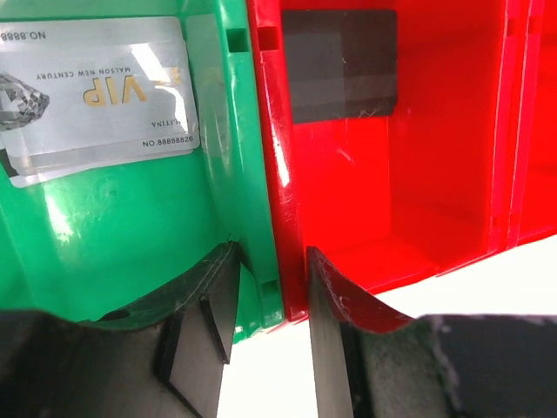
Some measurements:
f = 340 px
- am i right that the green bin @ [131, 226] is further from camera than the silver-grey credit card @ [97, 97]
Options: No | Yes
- Yes
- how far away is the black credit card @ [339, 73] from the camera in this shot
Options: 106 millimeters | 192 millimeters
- 192 millimeters
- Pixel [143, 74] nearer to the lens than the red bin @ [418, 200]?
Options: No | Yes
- Yes
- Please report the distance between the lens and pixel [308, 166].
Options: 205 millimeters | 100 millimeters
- 205 millimeters
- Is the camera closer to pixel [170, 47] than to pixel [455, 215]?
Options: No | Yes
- Yes
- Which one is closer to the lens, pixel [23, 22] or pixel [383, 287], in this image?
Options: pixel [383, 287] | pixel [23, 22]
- pixel [23, 22]
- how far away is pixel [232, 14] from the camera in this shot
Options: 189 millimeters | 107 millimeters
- 107 millimeters
